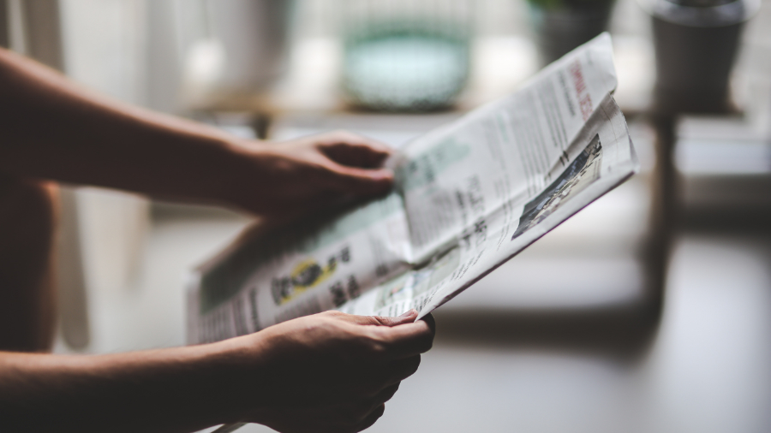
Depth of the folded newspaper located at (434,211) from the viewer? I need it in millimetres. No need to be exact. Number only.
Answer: 923
